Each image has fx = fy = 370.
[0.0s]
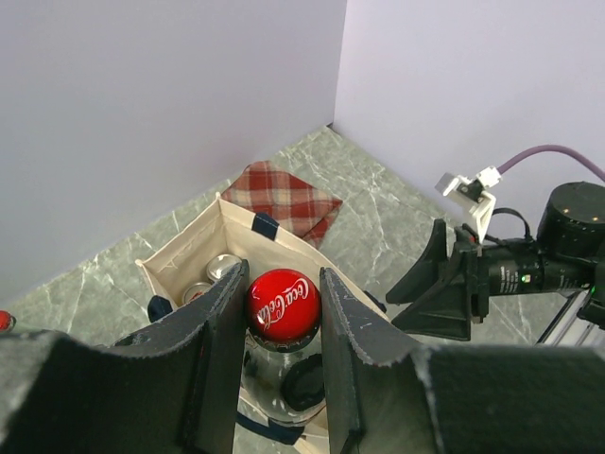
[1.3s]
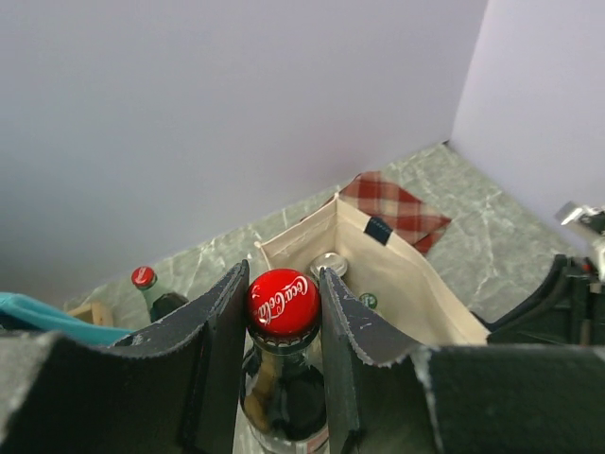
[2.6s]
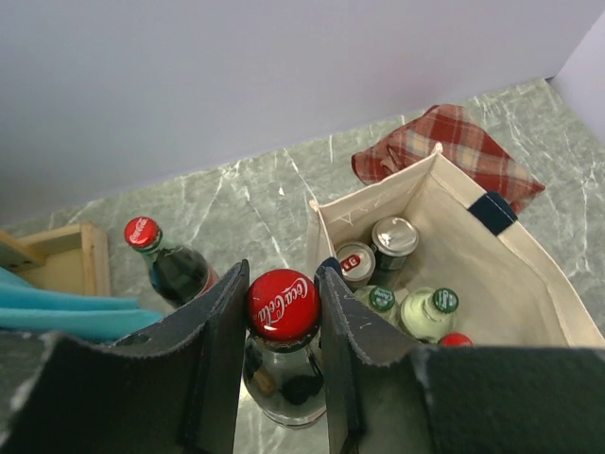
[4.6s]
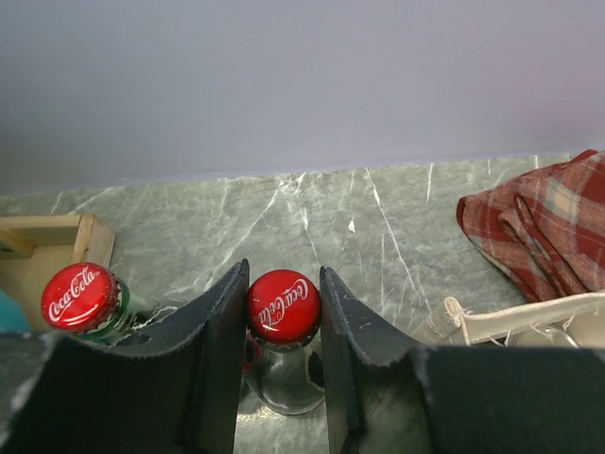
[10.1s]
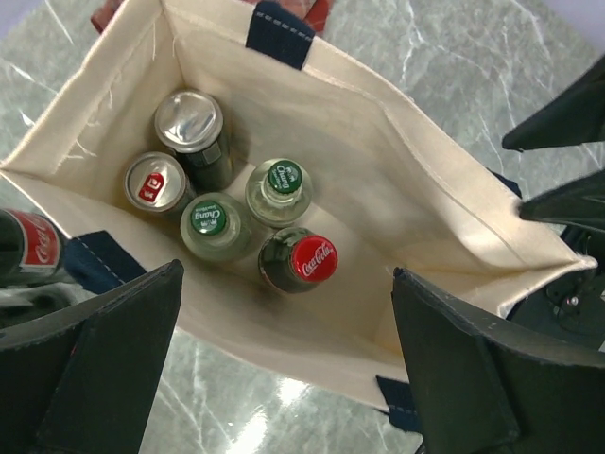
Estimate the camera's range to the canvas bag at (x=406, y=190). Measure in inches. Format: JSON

{"value_in": 12.1}

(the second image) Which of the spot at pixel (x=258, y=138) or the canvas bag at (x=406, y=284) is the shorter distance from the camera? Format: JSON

{"value": "canvas bag at (x=406, y=284)"}

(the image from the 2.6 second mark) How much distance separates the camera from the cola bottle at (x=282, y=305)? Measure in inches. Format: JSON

{"value_in": 3.9}

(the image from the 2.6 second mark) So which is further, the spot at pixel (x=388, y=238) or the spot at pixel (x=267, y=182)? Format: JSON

{"value": "spot at pixel (x=267, y=182)"}

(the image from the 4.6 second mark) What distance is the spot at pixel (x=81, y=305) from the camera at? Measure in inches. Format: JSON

{"value_in": 5.3}

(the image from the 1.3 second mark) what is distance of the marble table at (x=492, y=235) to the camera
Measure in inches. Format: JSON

{"value_in": 31.5}

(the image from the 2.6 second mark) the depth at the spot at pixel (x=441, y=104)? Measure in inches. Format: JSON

{"value_in": 27.0}

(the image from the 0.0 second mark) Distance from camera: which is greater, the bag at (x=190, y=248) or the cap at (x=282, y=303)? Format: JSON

{"value": "bag"}

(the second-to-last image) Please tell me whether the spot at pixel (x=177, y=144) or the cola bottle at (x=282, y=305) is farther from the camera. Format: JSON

{"value": "spot at pixel (x=177, y=144)"}

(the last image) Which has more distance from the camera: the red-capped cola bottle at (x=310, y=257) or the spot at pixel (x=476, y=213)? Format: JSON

{"value": "spot at pixel (x=476, y=213)"}

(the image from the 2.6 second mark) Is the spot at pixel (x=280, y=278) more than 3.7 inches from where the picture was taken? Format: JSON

{"value": true}

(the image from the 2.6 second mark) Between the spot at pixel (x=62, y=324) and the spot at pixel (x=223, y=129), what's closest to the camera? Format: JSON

{"value": "spot at pixel (x=62, y=324)"}

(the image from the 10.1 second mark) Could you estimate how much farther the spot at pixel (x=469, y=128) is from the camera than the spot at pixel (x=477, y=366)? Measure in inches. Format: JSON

{"value_in": 16.9}

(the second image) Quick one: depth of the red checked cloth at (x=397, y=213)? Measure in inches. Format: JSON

{"value_in": 32.5}

